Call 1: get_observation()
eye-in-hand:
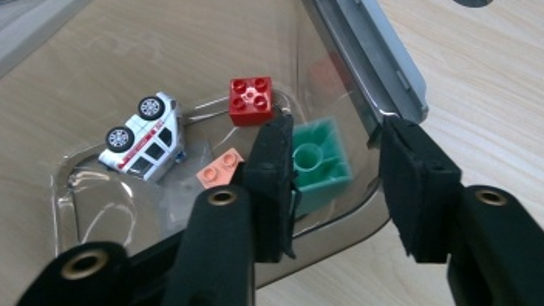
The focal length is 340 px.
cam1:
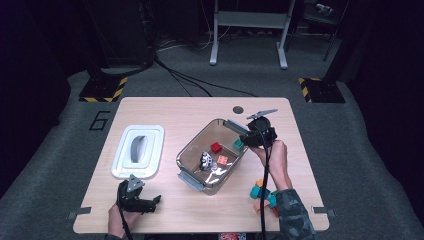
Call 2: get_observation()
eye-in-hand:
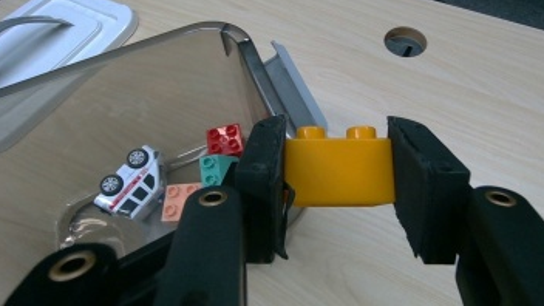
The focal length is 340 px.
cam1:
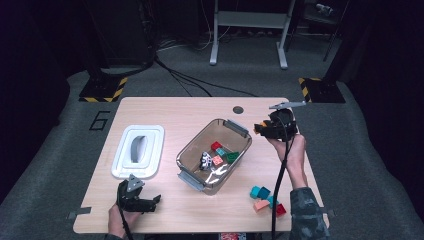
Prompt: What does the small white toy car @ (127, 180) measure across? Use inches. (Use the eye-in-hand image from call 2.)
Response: ~1.5 in

